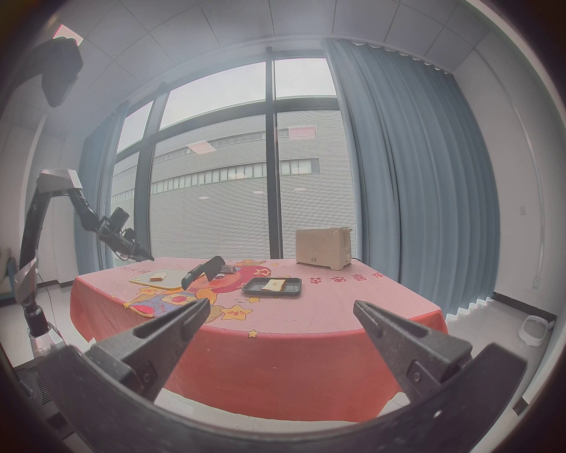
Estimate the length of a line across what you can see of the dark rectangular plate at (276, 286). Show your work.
Real size ~ 16.3 cm
Edges: (242, 286), (301, 287)
Size in the image = sqrt((301 - 242)**2 + (287 - 286)**2) = 59 px
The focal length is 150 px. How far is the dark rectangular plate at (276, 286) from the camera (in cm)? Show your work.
Distance = focal length * real size / size in the image = 150 * 16.3 / 59 = 41.4 cm
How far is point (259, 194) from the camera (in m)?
1.204
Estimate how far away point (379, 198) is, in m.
0.816
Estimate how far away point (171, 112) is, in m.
1.307
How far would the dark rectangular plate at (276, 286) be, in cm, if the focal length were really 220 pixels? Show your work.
Distance = focal length * real size / size in the image = 220 * 16.3 / 59 = 60.8 cm
